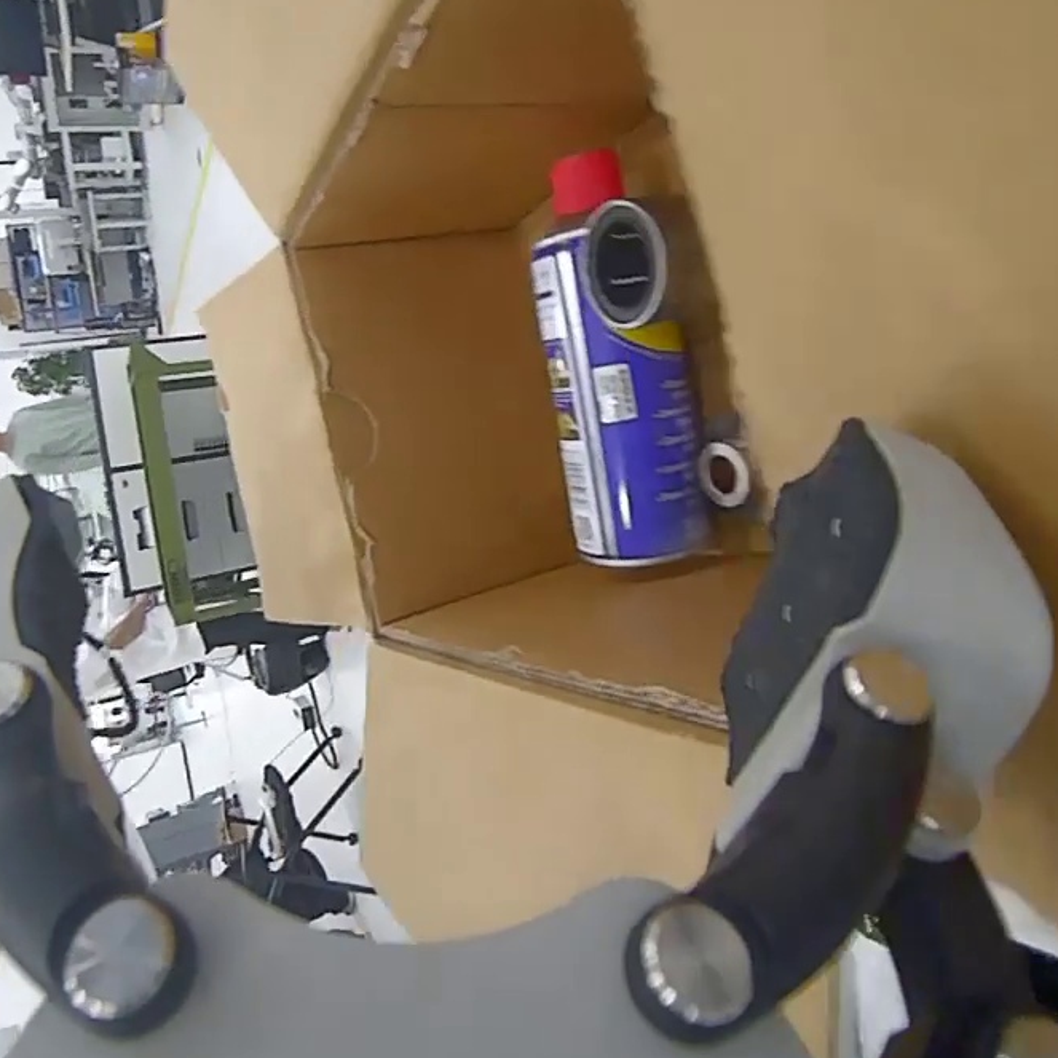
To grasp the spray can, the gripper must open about 6.3cm.
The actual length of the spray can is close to 19.3cm.
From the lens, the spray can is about 34.5cm away.
